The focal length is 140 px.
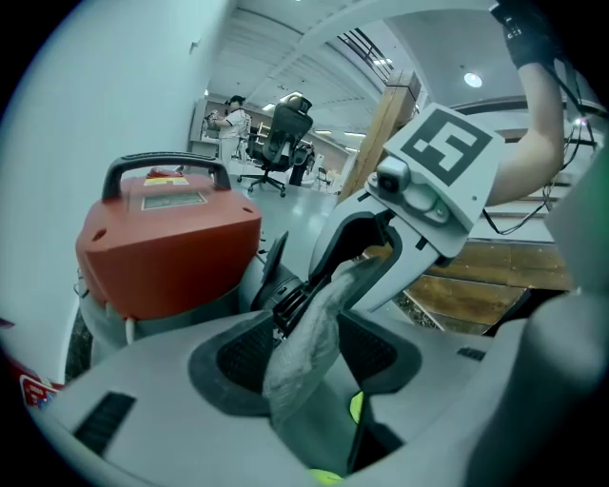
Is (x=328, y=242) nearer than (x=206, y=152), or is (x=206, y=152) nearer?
(x=328, y=242)

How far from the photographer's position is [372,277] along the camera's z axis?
0.112m

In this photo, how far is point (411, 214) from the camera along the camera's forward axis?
10.4cm

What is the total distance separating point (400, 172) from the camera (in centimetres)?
9.1

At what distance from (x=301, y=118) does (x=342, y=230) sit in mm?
1745

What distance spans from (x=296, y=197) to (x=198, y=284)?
2.034 metres

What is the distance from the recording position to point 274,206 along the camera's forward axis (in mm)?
1412

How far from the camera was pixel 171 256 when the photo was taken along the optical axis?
0.071 meters

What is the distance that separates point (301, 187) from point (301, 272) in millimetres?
2421

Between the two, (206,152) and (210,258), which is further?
(206,152)

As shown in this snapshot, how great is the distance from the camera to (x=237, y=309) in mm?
136

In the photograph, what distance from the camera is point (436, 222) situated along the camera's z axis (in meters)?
0.087

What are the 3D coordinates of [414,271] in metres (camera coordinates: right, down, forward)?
(0.086, 0.022, 0.095)

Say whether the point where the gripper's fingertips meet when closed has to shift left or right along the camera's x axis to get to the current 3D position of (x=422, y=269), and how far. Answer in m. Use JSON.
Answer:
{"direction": "right", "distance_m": 0.083}

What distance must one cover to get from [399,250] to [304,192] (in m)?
2.612

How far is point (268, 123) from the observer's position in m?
4.928

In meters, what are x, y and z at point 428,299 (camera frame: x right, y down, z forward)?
(0.669, 0.303, 0.603)

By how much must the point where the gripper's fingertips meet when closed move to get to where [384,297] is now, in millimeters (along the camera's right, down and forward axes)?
(55, -11, -9)

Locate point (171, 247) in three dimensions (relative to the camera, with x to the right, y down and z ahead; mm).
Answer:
(-81, 3, 70)

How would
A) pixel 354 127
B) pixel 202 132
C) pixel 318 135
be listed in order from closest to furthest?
pixel 202 132 < pixel 354 127 < pixel 318 135

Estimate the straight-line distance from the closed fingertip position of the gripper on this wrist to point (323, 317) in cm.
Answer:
1.2

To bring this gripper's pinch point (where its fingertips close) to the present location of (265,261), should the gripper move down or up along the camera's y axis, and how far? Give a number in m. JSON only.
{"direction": "up", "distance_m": 0.036}

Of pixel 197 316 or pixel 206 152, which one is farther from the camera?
pixel 206 152

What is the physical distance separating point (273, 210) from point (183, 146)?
1.617 metres

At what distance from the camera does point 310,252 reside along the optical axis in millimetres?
940

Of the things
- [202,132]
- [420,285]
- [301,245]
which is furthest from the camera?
[202,132]

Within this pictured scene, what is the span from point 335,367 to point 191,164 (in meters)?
0.613
